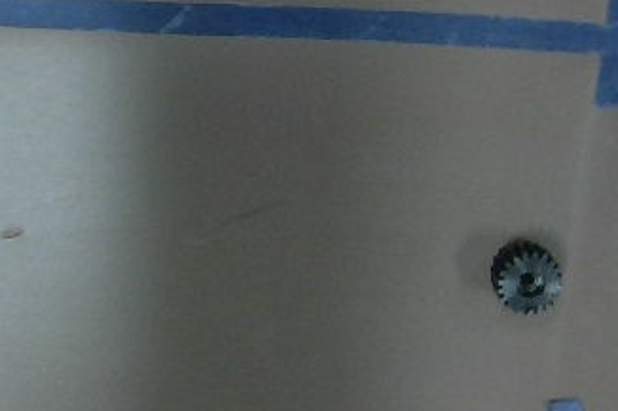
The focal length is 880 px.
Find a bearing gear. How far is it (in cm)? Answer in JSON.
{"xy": [527, 281], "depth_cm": 28.9}
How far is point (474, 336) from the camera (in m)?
0.298
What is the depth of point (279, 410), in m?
0.305
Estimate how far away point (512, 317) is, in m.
0.296
